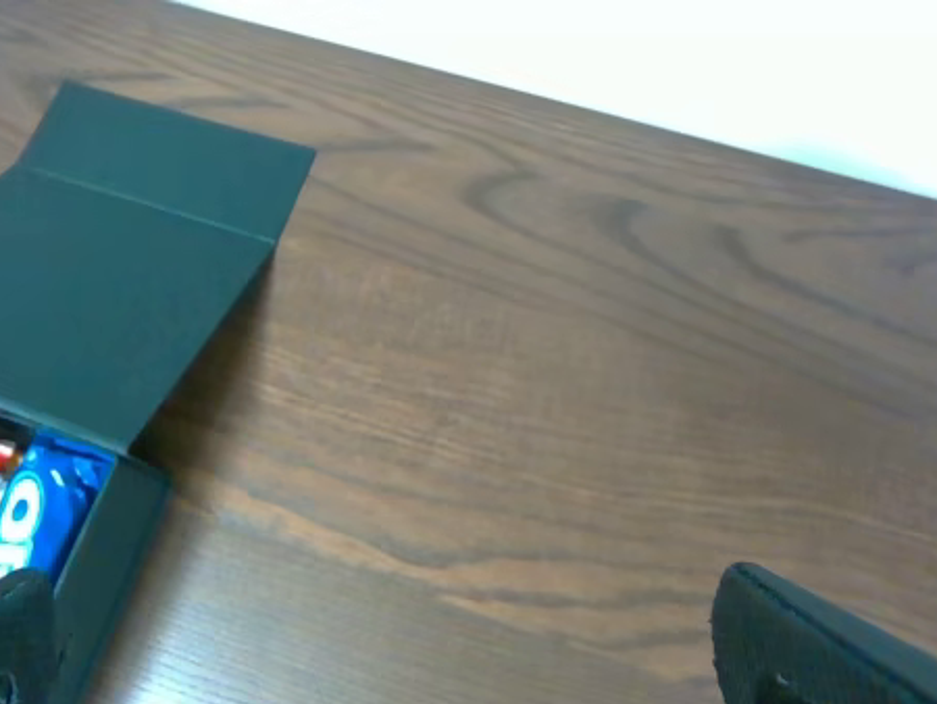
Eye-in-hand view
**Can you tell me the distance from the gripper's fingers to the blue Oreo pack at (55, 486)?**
Approximately 285 mm.

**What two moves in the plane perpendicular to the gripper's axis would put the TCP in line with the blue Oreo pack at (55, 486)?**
159 mm to the left, 118 mm down.

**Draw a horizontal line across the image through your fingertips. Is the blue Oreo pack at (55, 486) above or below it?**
Above.

